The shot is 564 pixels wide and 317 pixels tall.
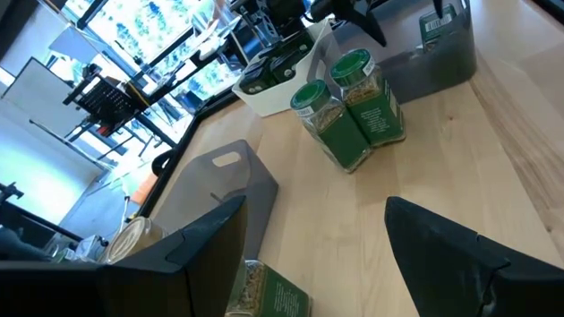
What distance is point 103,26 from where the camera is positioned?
2.915 meters

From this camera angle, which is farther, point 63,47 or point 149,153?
point 149,153

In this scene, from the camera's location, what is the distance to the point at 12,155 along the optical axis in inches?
114.72

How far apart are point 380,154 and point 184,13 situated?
123.41 inches

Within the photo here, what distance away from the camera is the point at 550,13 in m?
0.324

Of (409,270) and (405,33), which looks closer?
(409,270)

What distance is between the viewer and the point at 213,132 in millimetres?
702

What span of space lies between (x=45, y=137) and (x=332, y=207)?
12.615ft

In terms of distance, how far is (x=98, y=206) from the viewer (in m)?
3.175

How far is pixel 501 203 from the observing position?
0.223 meters

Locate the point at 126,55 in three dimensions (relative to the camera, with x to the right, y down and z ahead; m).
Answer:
(-1.632, -1.086, 3.048)

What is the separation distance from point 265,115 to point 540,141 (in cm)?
43.5

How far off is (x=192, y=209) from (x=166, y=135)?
2734 mm

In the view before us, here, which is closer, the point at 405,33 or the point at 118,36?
the point at 405,33

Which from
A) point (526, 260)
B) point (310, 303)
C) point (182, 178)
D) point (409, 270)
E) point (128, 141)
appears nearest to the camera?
point (526, 260)

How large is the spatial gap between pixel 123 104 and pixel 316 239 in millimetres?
2690

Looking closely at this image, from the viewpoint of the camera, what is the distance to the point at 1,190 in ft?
8.214

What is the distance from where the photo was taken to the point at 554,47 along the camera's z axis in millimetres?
289

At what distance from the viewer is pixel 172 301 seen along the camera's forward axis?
0.058 meters

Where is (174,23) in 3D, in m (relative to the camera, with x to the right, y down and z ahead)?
(-1.095, -1.367, 2.947)

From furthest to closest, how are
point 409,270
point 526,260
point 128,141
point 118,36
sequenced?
1. point 128,141
2. point 118,36
3. point 409,270
4. point 526,260

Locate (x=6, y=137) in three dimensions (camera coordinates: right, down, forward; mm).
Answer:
(-2759, -211, 2902)

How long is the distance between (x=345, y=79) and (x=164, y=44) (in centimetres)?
324.7
